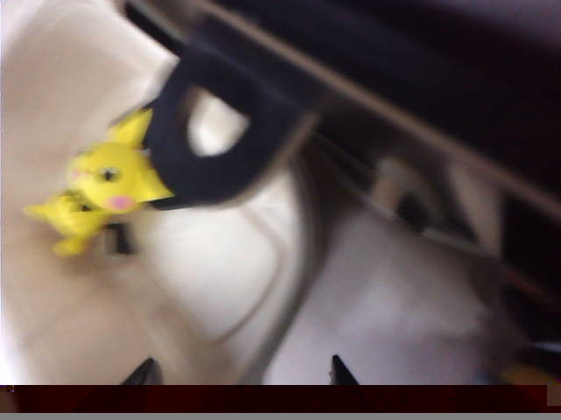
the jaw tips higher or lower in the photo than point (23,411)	higher
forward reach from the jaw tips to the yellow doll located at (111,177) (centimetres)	8.6
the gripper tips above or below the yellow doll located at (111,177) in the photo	below
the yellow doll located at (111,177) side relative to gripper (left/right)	left
